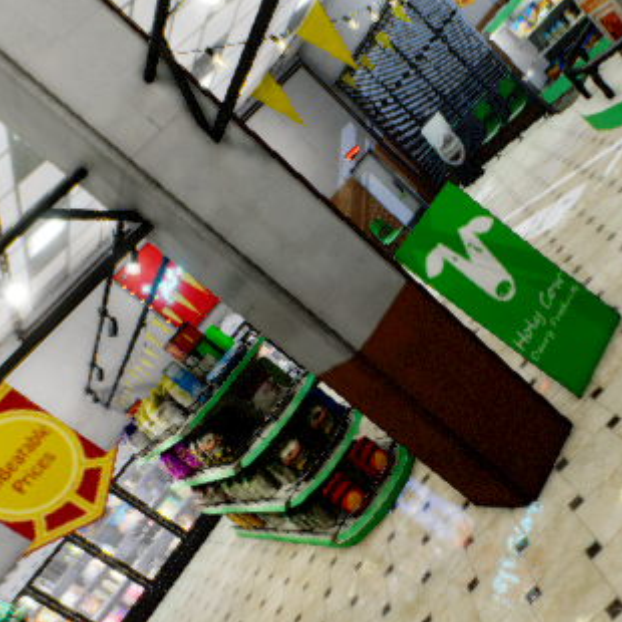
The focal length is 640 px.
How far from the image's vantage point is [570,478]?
3794mm

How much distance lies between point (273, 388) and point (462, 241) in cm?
230

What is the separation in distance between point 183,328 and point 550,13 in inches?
384

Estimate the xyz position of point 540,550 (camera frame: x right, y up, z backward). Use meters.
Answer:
(1.38, -1.44, -3.53)

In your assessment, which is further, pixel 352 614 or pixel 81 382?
pixel 81 382

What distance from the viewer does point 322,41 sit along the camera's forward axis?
2.90 meters

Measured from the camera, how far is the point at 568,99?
1195 centimetres

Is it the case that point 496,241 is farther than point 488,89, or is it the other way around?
point 488,89

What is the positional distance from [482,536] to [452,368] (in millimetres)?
1247

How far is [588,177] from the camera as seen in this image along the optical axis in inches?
315

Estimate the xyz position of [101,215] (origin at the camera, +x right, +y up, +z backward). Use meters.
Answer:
(-1.14, 0.50, -3.98)

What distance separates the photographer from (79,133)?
12.2 feet

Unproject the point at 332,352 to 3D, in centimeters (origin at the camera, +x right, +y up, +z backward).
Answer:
(15, -26, -393)

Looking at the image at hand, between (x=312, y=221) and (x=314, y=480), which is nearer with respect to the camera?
(x=312, y=221)

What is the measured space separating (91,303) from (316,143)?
6551mm

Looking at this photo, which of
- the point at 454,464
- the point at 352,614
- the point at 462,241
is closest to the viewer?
the point at 454,464

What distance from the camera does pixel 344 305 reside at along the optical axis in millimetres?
3871

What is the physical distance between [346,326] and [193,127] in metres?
1.37

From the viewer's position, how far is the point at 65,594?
11318 millimetres

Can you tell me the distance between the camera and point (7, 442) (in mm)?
3469

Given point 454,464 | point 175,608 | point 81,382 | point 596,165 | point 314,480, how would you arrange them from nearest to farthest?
point 454,464
point 314,480
point 596,165
point 175,608
point 81,382

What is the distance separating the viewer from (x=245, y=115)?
15922 millimetres

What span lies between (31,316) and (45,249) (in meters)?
2.61
